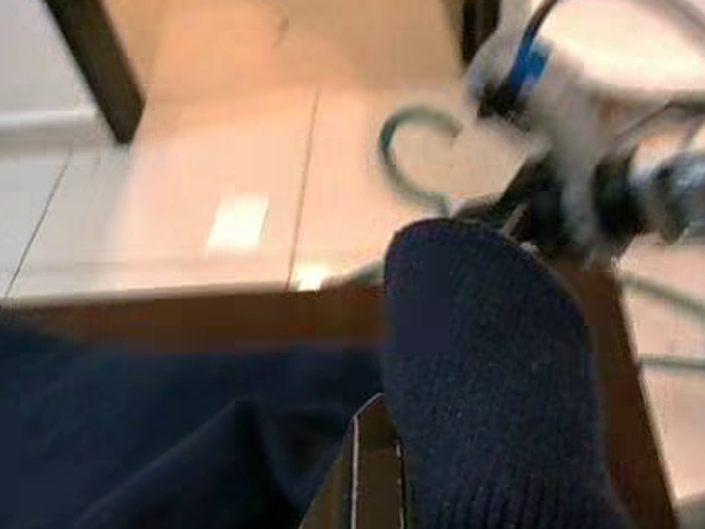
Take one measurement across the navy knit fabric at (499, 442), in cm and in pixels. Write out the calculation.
True span: about 2.4 cm
Endpoints: (406, 466), (601, 417)
Apparent span = sqrt((601 - 406)^2 + (466 - 417)^2) = 201 px
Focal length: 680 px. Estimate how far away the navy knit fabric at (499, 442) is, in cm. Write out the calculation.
Distance = focal length * true span / apparent span = 680 * 2.4 / 201 = 8.1 cm
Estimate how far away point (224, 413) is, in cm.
21.4
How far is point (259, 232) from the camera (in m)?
1.238
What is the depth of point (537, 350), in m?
0.083
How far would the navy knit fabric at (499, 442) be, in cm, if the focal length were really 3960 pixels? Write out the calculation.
Distance = focal length * true span / apparent span = 3960 * 2.4 / 201 = 47.3 cm
